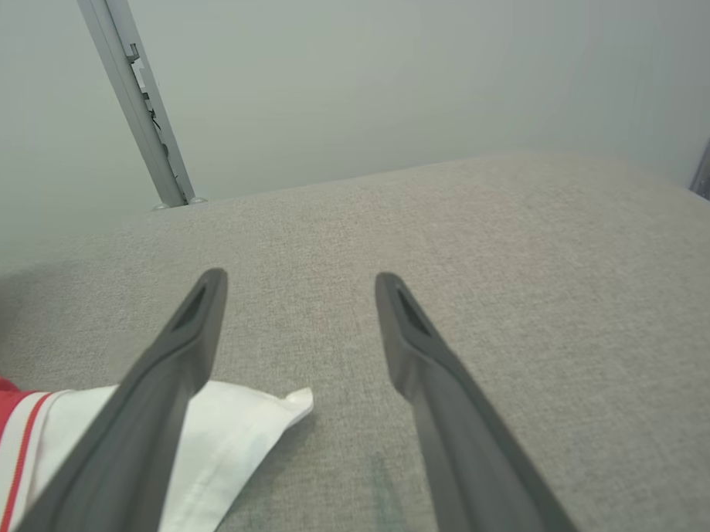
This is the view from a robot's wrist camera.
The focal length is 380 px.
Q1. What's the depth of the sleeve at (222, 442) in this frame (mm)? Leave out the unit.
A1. 144

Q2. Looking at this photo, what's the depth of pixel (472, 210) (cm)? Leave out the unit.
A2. 31.1

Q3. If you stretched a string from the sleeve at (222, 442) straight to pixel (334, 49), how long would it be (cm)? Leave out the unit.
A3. 56.5

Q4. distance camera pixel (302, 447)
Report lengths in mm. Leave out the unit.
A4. 164

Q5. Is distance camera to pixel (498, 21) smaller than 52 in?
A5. yes

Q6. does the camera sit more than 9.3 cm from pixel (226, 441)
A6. yes

